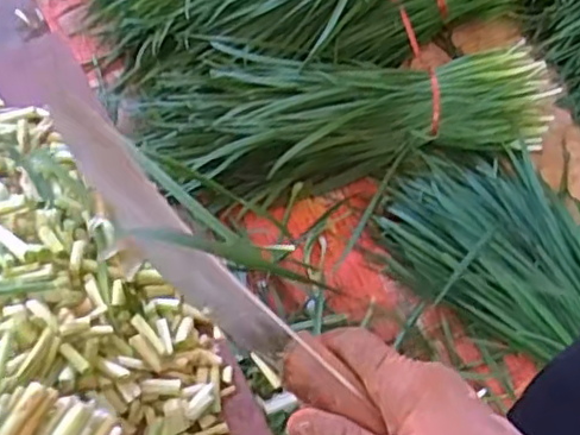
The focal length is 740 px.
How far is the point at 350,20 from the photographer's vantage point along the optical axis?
0.997 m

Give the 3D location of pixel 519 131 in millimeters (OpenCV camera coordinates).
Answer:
(301, -113, 960)

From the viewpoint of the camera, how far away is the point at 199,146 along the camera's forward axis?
891mm

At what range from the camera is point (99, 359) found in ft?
1.550

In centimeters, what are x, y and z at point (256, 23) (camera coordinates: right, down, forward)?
(-4.4, -25.1, 95.2)

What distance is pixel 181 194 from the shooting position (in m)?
0.535

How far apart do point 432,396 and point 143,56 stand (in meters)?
0.764

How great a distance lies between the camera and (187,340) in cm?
49.0

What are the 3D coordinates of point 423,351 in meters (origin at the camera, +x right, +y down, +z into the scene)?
(0.153, 0.153, 0.838)

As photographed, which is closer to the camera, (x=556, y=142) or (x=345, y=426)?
(x=345, y=426)

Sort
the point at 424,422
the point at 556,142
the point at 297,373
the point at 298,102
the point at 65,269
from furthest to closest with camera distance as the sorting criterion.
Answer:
1. the point at 556,142
2. the point at 298,102
3. the point at 65,269
4. the point at 297,373
5. the point at 424,422

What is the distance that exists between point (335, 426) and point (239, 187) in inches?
22.68

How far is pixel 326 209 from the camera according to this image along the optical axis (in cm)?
91.6

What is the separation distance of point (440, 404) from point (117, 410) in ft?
0.743

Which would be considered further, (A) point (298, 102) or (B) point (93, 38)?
(B) point (93, 38)

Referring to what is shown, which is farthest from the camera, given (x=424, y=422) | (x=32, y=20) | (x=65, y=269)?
(x=32, y=20)

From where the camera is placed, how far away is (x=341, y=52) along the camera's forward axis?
1.012 metres

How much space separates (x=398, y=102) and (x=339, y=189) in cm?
13.4

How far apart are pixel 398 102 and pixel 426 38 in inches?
6.91

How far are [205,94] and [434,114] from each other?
29.0 centimetres

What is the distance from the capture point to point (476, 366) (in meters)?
0.831

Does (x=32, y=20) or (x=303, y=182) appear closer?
(x=303, y=182)

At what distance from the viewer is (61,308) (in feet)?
1.568
